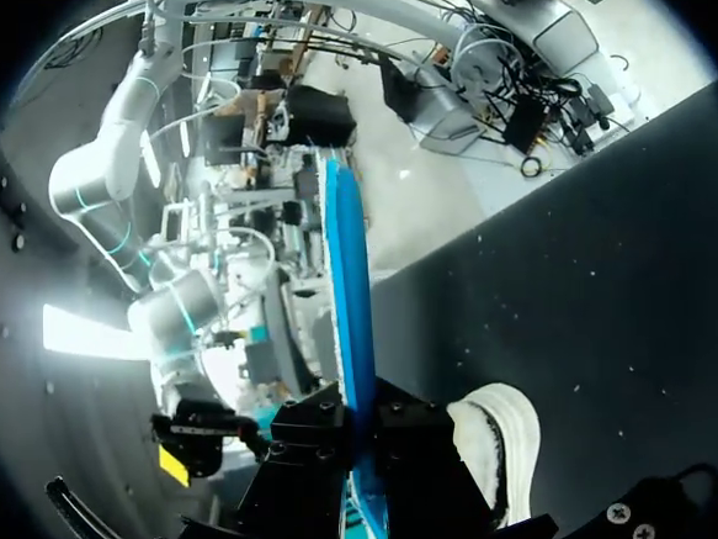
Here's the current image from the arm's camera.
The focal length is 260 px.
- how much farther is the surface at column 192, row 165 compared to the surface at column 407, row 185
[A] 213.5 inches
[B] 124.3 inches
- [B]
- how much farther is the surface at column 377, row 334 compared to the surface at column 541, row 355
[A] 33.8 inches
[B] 17.3 inches
[C] 4.6 inches
[D] 8.9 inches
- [D]
- how much farther is the surface at column 501, row 115 compared to the surface at column 356, row 380
[A] 23.1 inches
[B] 10.8 inches
- [A]
- Report the depth value at the surface at column 306, row 342.
[A] 50.4 inches
[B] 109.0 inches
[C] 235.9 inches
- [A]
- I need the actual distance from the surface at column 377, row 334 to the surface at column 356, row 380, not the on-screen one.
[A] 11.7 inches
[B] 4.9 inches
[C] 18.1 inches
[D] 7.6 inches
- [A]
- I'm wondering how far the surface at column 407, row 185 is from the surface at column 306, row 342.
[A] 19.8 inches
[B] 160.1 inches
[C] 79.7 inches
[D] 39.7 inches
- [D]
- Q: distance between the surface at column 501, row 115 and the surface at column 541, row 355?
[A] 14.8 inches
[B] 22.3 inches
[C] 33.8 inches
[D] 9.8 inches
- [C]
